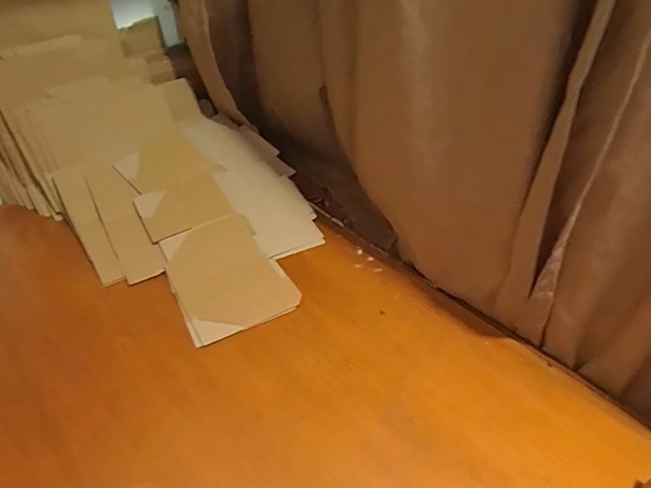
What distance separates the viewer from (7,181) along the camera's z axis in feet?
3.395

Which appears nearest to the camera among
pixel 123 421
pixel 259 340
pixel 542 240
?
pixel 542 240

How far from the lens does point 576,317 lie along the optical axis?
66.5cm

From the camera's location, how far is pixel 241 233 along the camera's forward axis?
91.3cm

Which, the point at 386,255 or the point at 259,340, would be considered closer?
the point at 259,340

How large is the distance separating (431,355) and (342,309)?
0.553 ft

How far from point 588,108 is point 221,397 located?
581mm

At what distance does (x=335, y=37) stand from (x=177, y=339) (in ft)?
1.933

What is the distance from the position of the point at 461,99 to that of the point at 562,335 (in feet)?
1.254

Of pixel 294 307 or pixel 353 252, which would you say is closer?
pixel 294 307

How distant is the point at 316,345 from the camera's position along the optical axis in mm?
741

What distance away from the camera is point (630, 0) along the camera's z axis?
1.294ft

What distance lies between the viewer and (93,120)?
108.1 centimetres

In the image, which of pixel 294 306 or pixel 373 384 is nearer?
pixel 373 384

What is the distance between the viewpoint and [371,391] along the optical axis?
0.679 meters

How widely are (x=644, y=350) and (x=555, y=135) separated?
33.0 cm

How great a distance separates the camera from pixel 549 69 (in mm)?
530

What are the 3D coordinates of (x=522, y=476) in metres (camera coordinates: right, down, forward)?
(0.253, 0.301, 0.598)

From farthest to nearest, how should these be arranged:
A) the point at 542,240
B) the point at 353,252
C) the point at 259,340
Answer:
the point at 353,252, the point at 259,340, the point at 542,240

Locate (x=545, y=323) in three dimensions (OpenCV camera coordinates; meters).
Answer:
(0.333, 0.121, 0.706)

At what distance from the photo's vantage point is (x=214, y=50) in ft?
3.259

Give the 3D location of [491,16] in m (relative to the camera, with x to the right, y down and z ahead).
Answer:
(0.190, -0.261, 0.535)

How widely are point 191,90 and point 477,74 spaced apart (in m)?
0.763
